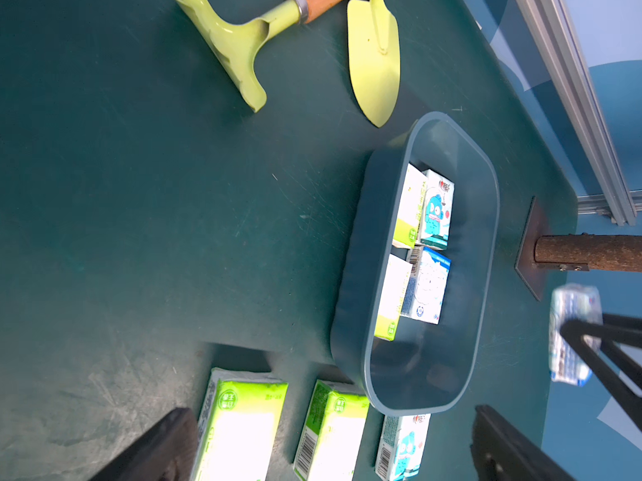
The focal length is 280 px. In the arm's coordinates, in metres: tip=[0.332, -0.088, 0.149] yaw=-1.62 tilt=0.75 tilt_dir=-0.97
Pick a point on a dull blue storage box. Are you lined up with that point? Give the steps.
Dull blue storage box: pixel (355, 258)
Where the gripper would land if it went straight down: (224, 315)
Gap right in the image ~ 0.100 m
Gap up in the image ~ 0.034 m
Image right, in the arm's axes = (cos(yaw), sin(yaw)) = (cos(-1.62), sin(-1.62)) = (-0.049, -0.999)
Image up, in the arm's axes = (-sin(yaw), cos(yaw)) = (0.999, -0.049)
Move = gap right * image right + gap up * image up = 0.100 * (-0.049, -0.999) + 0.034 * (0.999, -0.049) = (0.029, -0.102) m
New position = tip + move = (0.332, -0.088) + (0.029, -0.102) = (0.361, -0.190) m
Distance to move = sqrt(0.029**2 + (-0.102)**2) = 0.106 m
Lined up (within 0.02 m)? 0.106 >= 0.02, so no
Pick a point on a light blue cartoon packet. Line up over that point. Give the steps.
Light blue cartoon packet: pixel (567, 360)
Where the gripper would land if it went straight down: (224, 315)
Gap right in the image ~ 0.226 m
Gap up in the image ~ -0.041 m
Image right, in the arm's axes = (cos(yaw), sin(yaw)) = (cos(-1.62), sin(-1.62)) = (-0.049, -0.999)
Image up, in the arm's axes = (-sin(yaw), cos(yaw)) = (0.999, -0.049)
Move = gap right * image right + gap up * image up = 0.226 * (-0.049, -0.999) + (-0.041) * (0.999, -0.049) = (-0.052, -0.224) m
New position = tip + move = (0.332, -0.088) + (-0.052, -0.224) = (0.280, -0.312) m
Distance to move = sqrt((-0.052)**2 + (-0.224)**2) = 0.230 m
Lined up to begin with (within 0.02 m)? 0.230 >= 0.02, so no
